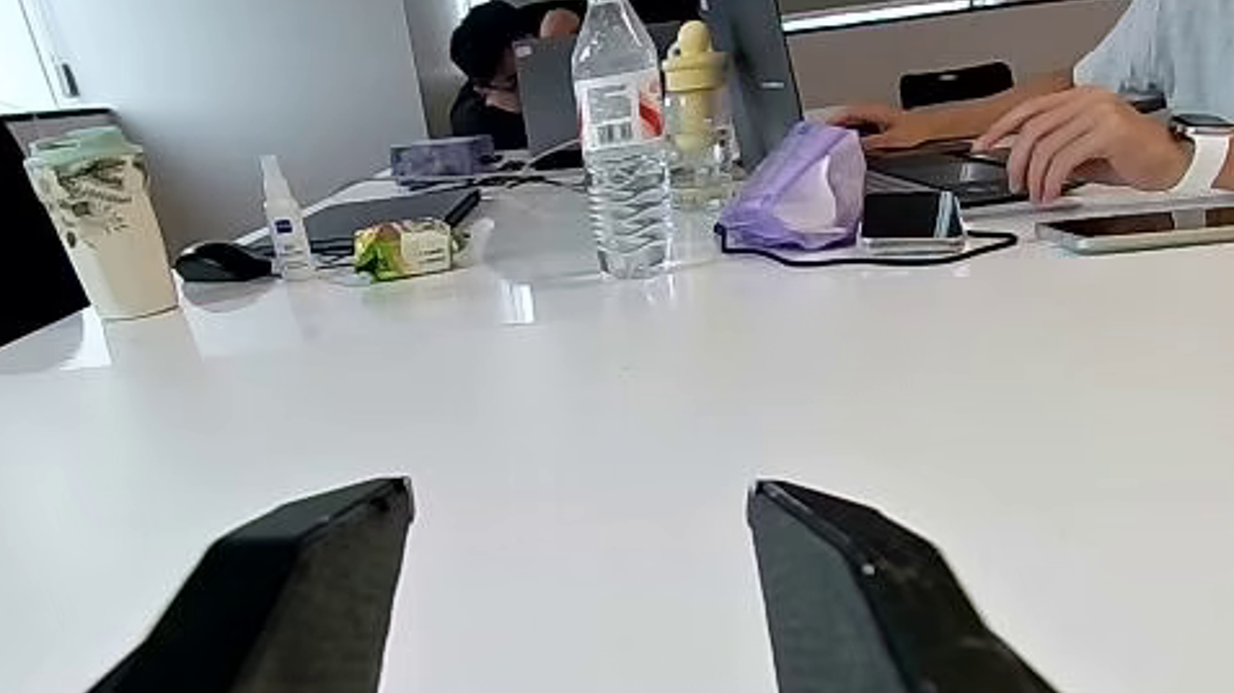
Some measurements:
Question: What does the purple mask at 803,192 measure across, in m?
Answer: 0.108m

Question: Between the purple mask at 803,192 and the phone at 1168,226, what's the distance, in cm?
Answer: 27.0cm

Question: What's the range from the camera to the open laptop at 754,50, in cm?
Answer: 79.3cm

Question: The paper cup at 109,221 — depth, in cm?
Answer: 66.0cm

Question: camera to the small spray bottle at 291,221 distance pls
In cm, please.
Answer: 76.4cm

